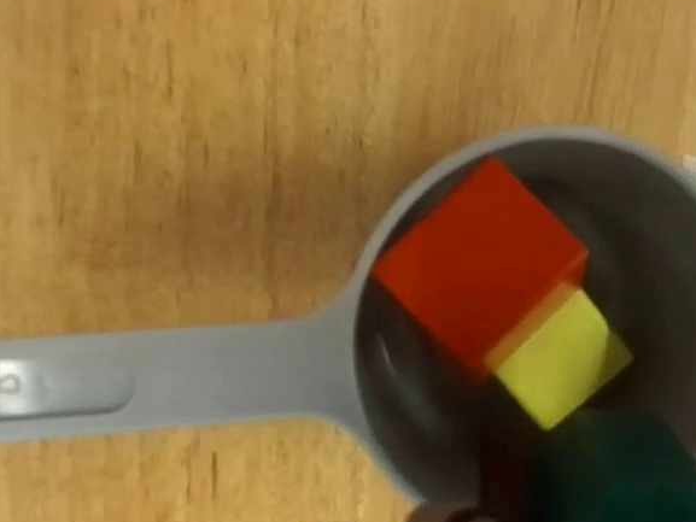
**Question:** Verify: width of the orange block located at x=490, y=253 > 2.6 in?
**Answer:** Nope

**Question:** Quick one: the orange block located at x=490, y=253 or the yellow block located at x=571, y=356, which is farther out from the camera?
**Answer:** The yellow block.

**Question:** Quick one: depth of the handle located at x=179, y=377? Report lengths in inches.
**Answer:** Somewhere near 6.4 in.

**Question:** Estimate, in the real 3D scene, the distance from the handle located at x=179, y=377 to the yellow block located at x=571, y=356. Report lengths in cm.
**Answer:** 8.7 cm or so.

